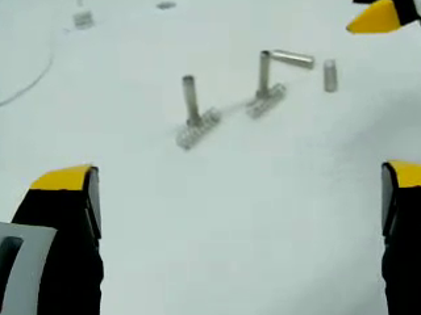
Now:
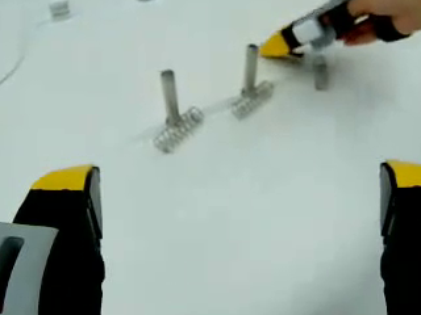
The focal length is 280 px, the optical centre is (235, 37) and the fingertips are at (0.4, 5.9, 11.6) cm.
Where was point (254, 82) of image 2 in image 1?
[268, 84]
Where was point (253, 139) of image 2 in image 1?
[267, 139]
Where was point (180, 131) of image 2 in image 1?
[200, 130]
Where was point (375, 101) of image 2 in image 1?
[384, 102]
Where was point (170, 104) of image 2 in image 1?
[190, 106]
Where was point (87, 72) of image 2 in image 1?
[112, 78]
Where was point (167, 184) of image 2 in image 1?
[187, 178]
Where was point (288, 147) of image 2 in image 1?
[299, 145]
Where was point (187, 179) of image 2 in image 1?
[205, 173]
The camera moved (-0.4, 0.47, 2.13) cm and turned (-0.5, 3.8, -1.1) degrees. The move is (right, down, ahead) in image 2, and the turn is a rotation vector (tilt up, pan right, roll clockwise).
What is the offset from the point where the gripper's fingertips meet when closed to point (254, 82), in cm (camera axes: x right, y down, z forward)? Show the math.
In image 1: (268, 84)
Lens distortion: small
Corrected for the turn = (268, 84) rotated by (0.5, -3.8, 1.1) degrees = (248, 82)
Parallax in x = 248 - 254 = -6 px, too small to triangulate
Depth ≈ 28.4 cm
Right of the camera = (x - centre x) · depth / focal length = (254 - 235) · 28.4 / 280 = 1.9 cm
Down from the camera = (y - centre y) · depth / focal length = (82 - 37) · 28.4 / 280 = 4.6 cm
Offset = (right, down, depth) - fingertips = (1.9, 4.6, 28.4) - (0.4, 5.9, 11.6) = (1.5, -1.3, 16.8) cm
Between the fingers? no
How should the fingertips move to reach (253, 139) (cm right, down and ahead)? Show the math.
In image 1: (267, 139)
Lens distortion: small
Corrected for the turn = (267, 139) rotated by (0.5, -3.8, 1.1) degrees = (246, 136)
Parallax in x = 246 - 253 = -7 px, too small to triangulate
Depth ≈ 23.7 cm
Right of the camera ≈ 1.6 cm
Down from the camera ≈ 9.2 cm
Offset = (right, down, depth) - fingertips = (1.6, 9.2, 23.7) - (0.4, 5.9, 11.6) = (1.2, 3.3, 12.1) cm
Between the fingers? no
